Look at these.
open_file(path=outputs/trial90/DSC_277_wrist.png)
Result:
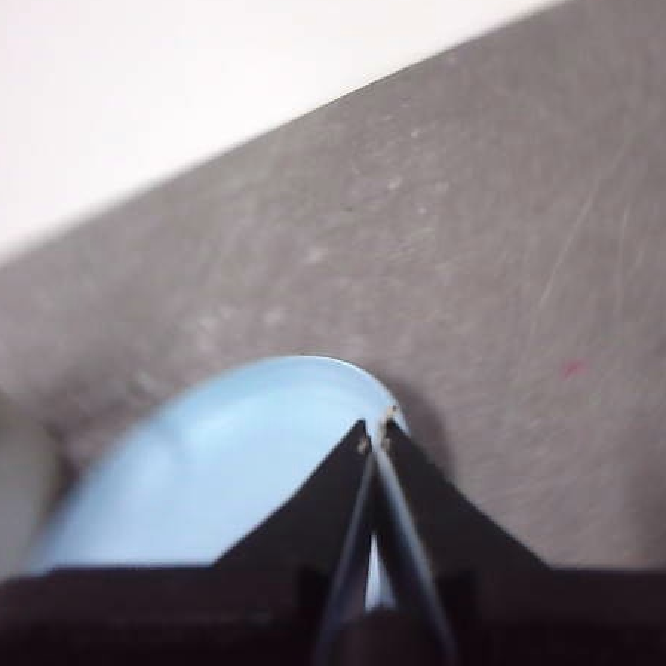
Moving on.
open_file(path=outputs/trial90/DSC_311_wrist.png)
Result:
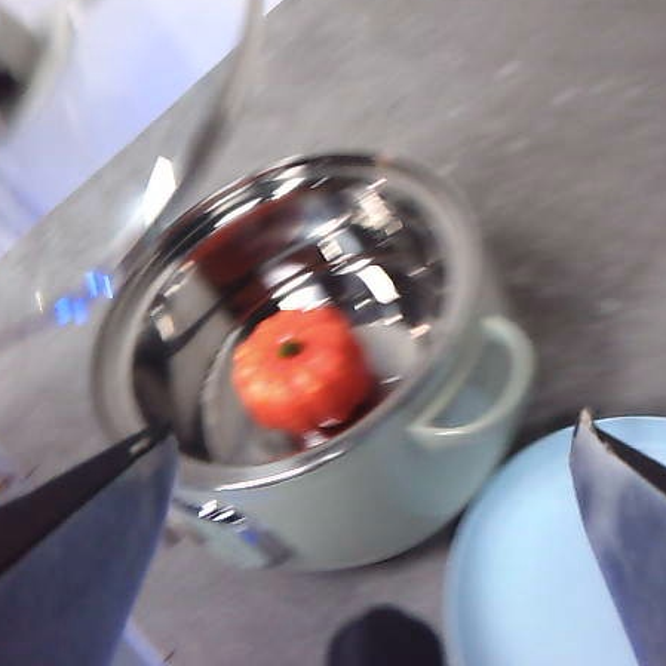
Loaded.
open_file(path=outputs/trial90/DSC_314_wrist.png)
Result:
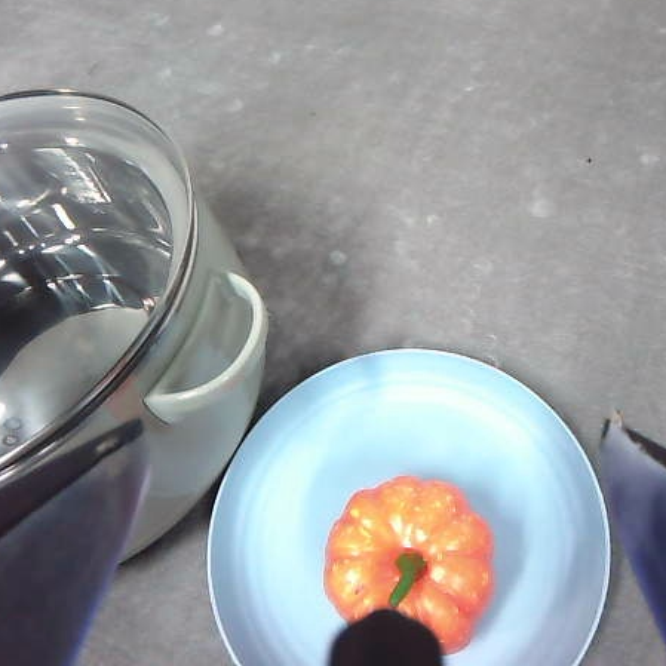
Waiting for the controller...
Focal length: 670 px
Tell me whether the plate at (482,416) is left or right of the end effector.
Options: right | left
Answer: right
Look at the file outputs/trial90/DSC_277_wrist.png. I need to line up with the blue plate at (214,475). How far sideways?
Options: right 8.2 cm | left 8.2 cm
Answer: left 8.2 cm
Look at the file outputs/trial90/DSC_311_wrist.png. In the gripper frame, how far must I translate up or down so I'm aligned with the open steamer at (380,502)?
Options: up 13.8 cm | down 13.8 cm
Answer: down 13.8 cm
